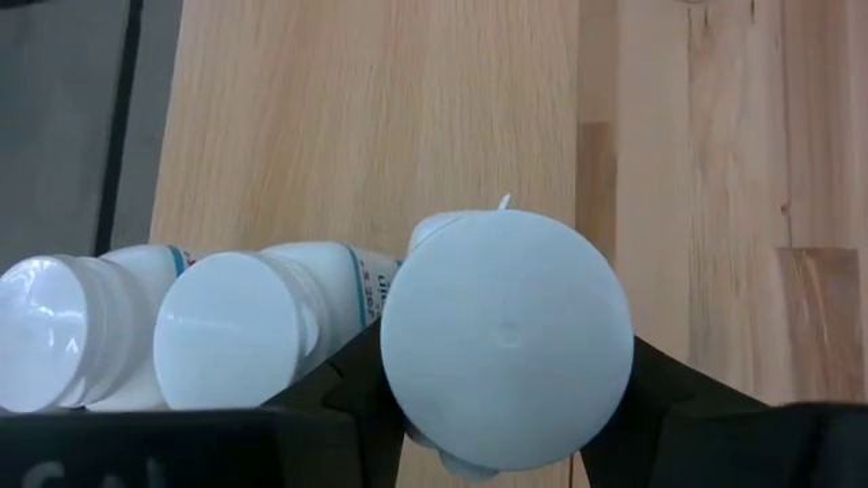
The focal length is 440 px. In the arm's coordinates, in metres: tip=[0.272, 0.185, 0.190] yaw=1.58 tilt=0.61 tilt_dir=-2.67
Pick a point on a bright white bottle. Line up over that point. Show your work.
Bright white bottle: at (506, 338)
Where the gripper would land: (478, 325)
Gap right in the image ≈ 0.013 m
Gap up in the image ≈ -0.002 m
Image right, in the arm's axes = (cos(yaw), sin(yaw)) = (cos(1.58), sin(1.58)) = (-0.009, 1.000)
Image up, in the arm's axes = (-sin(yaw), cos(yaw)) = (-1.000, -0.009)
Move = gap right × image right + gap up × image up = 0.013 × (-0.009, 1.000) + (-0.002) × (-1.000, -0.009) = (0.002, 0.013) m
Goal = tip + move = (0.272, 0.185) + (0.002, 0.013) = (0.274, 0.198) m
Distance to move = √(0.002² + 0.013²) = 0.013 m
Lined up already (within 0.02 m)? 0.013 < 0.02, so yes
